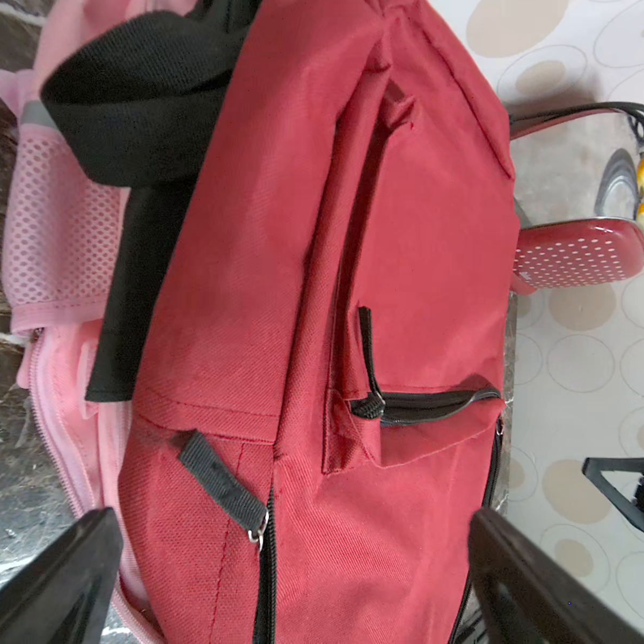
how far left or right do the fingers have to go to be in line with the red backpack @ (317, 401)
right 1.2 cm
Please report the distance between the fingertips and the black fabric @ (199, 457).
about 4.3 cm
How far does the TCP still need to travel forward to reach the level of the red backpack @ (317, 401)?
about 6.8 cm
